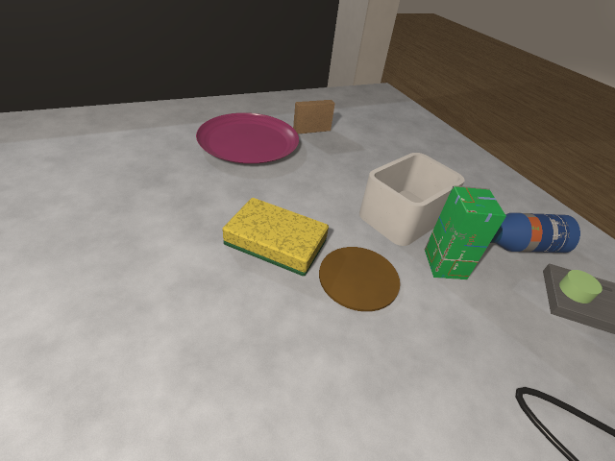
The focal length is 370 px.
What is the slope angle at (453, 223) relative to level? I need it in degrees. 90
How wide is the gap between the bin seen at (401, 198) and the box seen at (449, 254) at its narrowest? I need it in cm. 1.7
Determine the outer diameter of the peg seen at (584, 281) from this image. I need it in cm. 3.5
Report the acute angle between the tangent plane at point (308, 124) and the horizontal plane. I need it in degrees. 90
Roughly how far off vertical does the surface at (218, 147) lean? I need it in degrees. 89
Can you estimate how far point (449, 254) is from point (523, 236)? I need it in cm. 11.7
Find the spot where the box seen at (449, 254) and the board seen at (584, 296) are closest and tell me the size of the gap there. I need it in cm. 9.4
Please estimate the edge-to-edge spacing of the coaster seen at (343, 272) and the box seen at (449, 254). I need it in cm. 4.5
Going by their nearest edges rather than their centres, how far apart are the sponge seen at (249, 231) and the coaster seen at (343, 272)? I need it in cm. 0.9
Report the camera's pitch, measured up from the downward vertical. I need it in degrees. 48
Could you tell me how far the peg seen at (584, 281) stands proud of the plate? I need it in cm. 1.7
